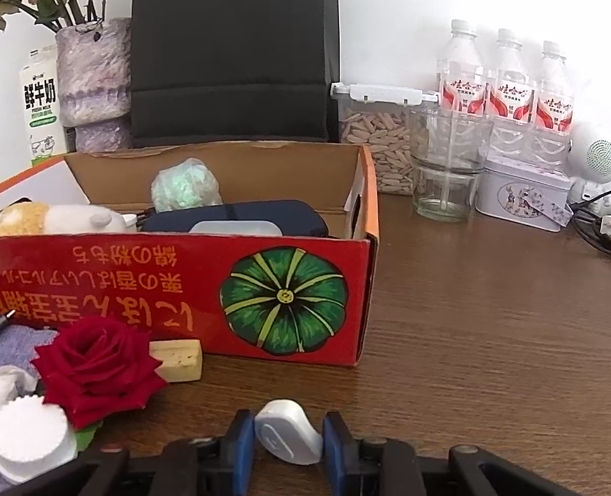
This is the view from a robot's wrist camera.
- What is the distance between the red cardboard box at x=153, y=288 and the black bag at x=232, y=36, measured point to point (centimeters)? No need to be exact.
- 37 cm
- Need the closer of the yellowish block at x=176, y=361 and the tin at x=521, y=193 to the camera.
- the yellowish block
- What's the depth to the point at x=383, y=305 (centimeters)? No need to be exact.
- 26 cm
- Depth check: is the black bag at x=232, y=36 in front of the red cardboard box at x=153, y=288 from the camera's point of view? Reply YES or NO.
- NO
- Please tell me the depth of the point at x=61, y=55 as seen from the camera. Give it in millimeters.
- 468 mm
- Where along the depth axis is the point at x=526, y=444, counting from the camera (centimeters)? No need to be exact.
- 16 cm
